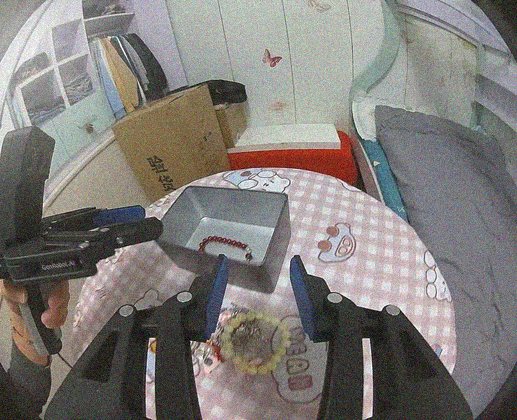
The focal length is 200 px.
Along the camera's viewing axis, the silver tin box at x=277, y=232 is 190mm out.
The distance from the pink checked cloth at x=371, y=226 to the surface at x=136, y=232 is 273mm.
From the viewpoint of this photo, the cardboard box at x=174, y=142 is 755mm away.
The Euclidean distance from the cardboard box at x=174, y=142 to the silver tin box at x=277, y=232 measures 741mm.
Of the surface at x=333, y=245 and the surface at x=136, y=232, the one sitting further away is the surface at x=333, y=245.
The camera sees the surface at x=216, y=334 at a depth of 180mm.
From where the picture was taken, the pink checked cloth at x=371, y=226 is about 245mm away.
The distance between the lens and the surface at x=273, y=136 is 1189mm.
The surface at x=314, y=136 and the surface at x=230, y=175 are 909mm apart.
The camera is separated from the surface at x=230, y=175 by 381mm.
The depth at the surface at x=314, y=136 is 1111mm.
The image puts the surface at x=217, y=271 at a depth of 101mm.
